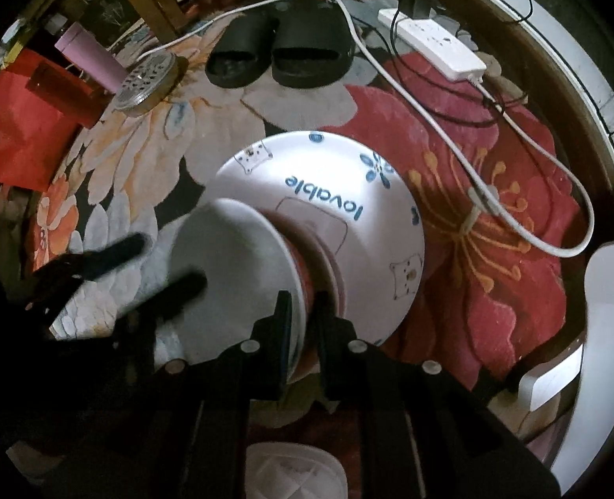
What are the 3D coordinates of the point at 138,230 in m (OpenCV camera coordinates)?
(-0.217, -0.024, 0.256)

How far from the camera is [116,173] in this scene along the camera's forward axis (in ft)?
0.91

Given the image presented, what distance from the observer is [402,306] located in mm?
156

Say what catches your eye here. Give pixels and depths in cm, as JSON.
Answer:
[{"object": "small plain white ceramic plate", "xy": [241, 267], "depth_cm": 14.4}, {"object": "flowered carpet", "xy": [501, 267], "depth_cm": 19.6}]

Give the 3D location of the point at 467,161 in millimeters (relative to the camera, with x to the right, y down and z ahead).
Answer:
(183, -98, 216)

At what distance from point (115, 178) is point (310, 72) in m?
0.32

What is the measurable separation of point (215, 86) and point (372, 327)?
0.36 meters

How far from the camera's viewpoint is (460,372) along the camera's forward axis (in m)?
0.19

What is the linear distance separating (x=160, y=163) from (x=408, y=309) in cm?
32.4

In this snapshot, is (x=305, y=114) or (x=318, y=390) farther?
(x=305, y=114)

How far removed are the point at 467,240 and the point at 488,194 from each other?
52mm

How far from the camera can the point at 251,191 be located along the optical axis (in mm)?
204

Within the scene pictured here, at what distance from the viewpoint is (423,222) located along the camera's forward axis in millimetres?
216

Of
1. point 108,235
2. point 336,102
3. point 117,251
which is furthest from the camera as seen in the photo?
point 108,235

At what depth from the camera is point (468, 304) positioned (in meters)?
0.20

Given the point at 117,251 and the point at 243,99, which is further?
the point at 243,99

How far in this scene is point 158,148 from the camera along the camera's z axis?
0.880ft

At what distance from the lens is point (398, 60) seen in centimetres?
24.1
